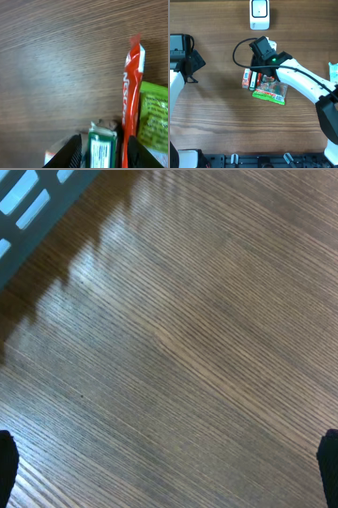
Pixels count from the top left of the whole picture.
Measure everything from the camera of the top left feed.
1. Which is farther from the spot the photo was taken from, the surface at (25, 128) or the green stick pack at (102, 143)?
My answer is the surface at (25, 128).
2. what depth is the surface at (90, 49) at
Maybe 164 millimeters.
3. How far is the surface at (84, 76) from me, looking through this camera?
Roughly 168 millimeters from the viewpoint.
4. Which of the surface at (98, 120) and the surface at (16, 132) is at the greater distance from the camera?
That would be the surface at (16, 132).
5. In three-dimensional space, how far apart are the surface at (84, 76) and the green stick pack at (102, 143)?
Straight line: 71 millimeters.
